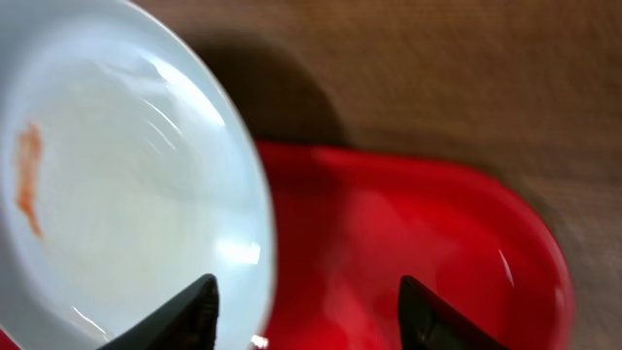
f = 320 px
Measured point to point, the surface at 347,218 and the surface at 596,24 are 11.7 centimeters apart.
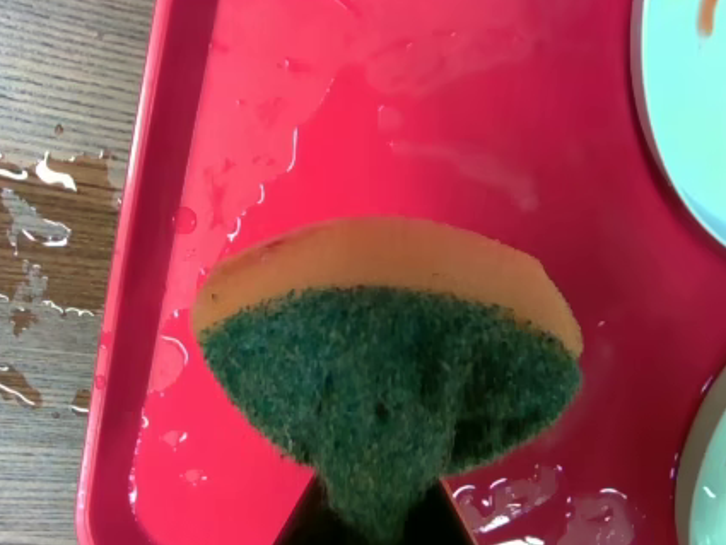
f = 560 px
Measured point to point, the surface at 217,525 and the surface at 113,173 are 12.9 centimeters apart.
